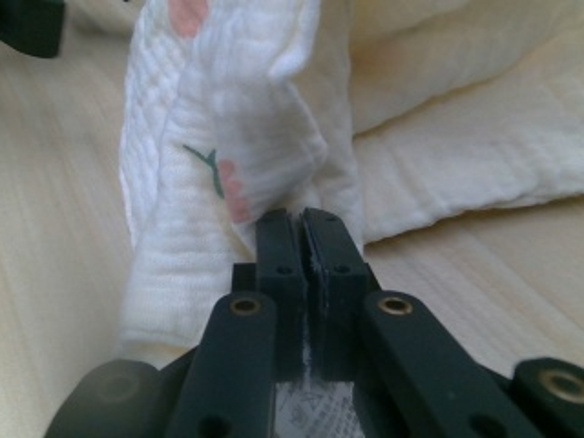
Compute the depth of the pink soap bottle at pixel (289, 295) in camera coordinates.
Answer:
No pink soap bottle visible
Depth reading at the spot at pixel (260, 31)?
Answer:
Around 8.4 centimeters
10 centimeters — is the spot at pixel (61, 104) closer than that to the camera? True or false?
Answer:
False
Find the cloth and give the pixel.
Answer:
(239, 137)
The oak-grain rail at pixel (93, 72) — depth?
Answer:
Can't see any oak-grain rail
